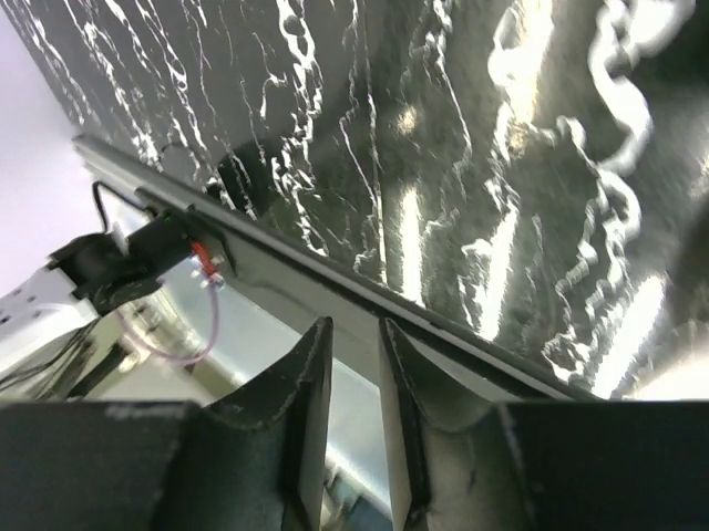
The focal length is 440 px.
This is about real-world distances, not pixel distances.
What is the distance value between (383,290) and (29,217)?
670 millimetres

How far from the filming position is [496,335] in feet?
0.936

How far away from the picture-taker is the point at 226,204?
443 millimetres

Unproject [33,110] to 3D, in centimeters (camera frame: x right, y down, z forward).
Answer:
(-48.7, -24.1, 64.3)

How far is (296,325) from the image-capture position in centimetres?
50.9

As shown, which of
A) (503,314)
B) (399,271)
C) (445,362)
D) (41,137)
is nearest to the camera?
(503,314)

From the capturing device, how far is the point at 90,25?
40.5cm

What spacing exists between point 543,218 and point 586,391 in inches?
4.77

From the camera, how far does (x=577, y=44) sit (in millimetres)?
156

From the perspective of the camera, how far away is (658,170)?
163 millimetres

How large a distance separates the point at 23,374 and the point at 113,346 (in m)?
0.673

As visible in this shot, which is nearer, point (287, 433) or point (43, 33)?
point (287, 433)

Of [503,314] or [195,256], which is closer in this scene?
[503,314]

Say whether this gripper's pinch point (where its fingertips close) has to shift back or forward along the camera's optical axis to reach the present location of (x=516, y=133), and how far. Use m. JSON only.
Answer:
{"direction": "forward", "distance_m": 0.043}

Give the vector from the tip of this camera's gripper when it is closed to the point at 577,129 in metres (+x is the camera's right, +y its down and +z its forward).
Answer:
(0.090, -0.076, 0.025)

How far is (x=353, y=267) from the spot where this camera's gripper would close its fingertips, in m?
0.204

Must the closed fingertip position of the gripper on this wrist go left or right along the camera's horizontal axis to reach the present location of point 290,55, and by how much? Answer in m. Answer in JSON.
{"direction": "left", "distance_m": 0.039}

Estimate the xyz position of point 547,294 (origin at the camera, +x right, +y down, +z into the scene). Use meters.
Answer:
(0.103, 0.013, 0.236)

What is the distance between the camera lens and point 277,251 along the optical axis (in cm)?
43.4

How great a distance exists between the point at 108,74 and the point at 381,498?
72.5 centimetres

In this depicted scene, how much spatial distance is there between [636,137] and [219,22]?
25.4 cm

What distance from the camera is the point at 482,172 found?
21.6cm

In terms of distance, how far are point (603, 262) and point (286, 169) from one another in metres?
0.227

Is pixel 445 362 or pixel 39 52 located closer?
pixel 445 362

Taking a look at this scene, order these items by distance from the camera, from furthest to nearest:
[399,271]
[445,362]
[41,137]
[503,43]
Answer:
1. [41,137]
2. [445,362]
3. [399,271]
4. [503,43]

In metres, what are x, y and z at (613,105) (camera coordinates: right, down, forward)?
(0.095, -0.062, 0.160)

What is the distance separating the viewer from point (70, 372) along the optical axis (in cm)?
130.9
